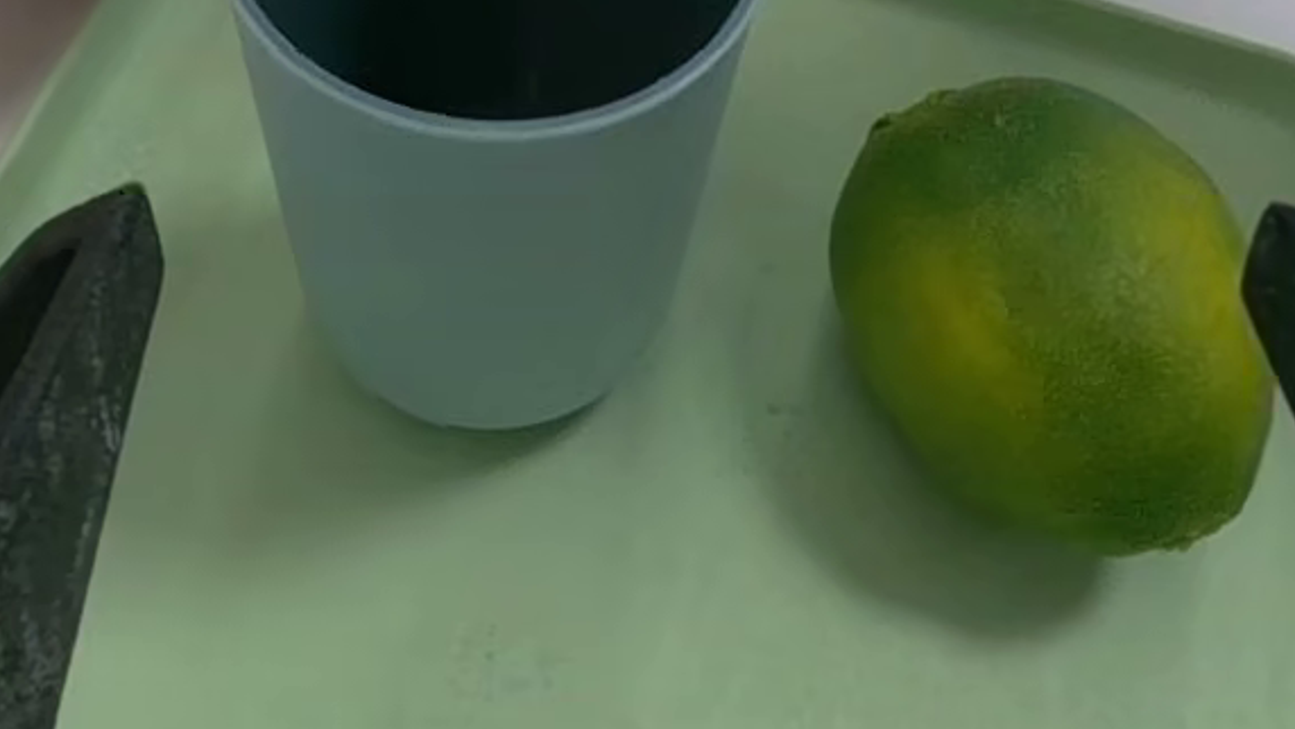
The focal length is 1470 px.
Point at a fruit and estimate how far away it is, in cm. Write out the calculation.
Pixel: (1038, 243)
Endpoints: (1002, 81), (1095, 554)
Span in the image = sqrt((1095 - 1002)**2 + (554 - 81)**2) = 482 px
Real span ~ 7.8 cm
Distance = focal length * real span / span in the image = 1470 * 7.8 / 482 = 23.8 cm
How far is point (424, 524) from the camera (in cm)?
25.8
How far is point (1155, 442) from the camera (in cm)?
21.8
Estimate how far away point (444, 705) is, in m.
0.243
